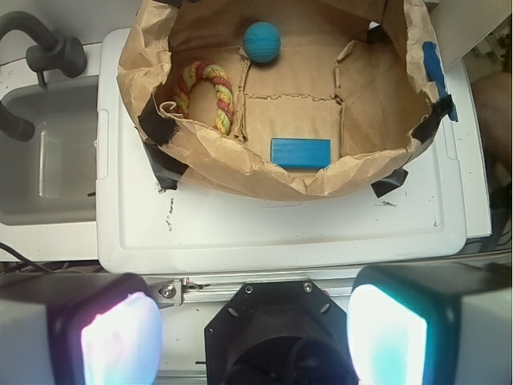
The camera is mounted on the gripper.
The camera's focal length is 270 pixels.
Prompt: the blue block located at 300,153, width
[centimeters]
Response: It measures about 3.2 centimeters.

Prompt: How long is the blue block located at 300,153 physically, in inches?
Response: 2.5 inches.

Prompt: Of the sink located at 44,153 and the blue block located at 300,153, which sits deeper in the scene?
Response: Probably the sink.

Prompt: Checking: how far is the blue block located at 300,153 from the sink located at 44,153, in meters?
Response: I get 0.337 meters.

